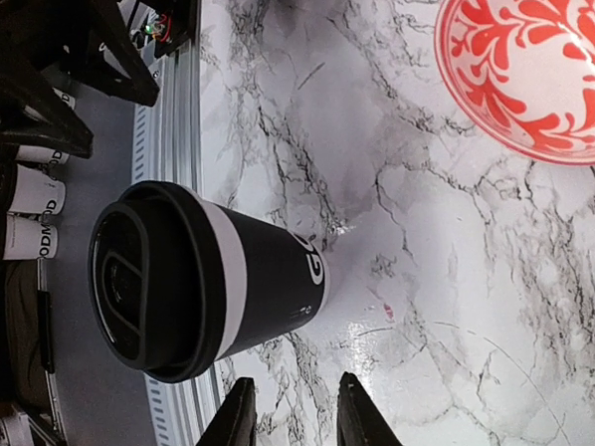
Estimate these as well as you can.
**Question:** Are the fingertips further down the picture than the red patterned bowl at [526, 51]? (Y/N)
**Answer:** Y

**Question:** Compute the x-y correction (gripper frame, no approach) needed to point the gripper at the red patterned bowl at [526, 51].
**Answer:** 13.0 centimeters to the right / 10.8 centimeters up

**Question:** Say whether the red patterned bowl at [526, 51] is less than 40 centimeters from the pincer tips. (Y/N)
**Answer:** Y

